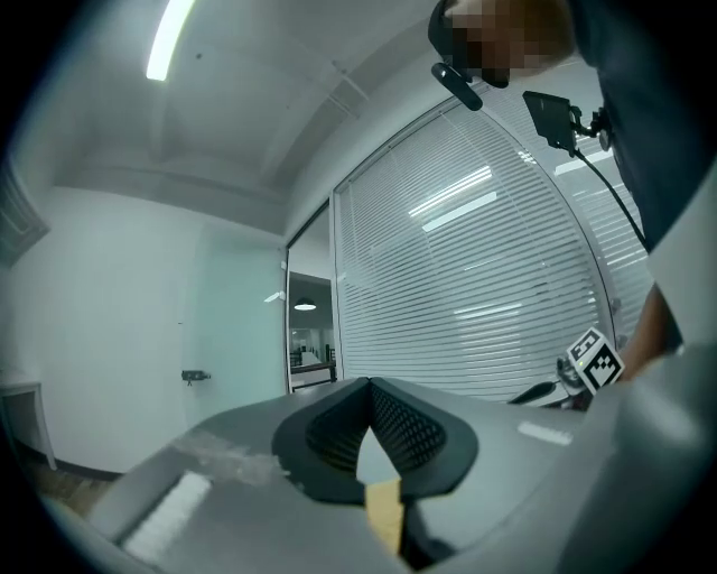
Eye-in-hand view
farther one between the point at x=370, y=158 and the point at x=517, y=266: the point at x=370, y=158
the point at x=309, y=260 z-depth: 2.1 m
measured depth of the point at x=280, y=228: 1.9 m
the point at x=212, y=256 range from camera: 1.2 m
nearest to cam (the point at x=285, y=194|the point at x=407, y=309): the point at x=407, y=309
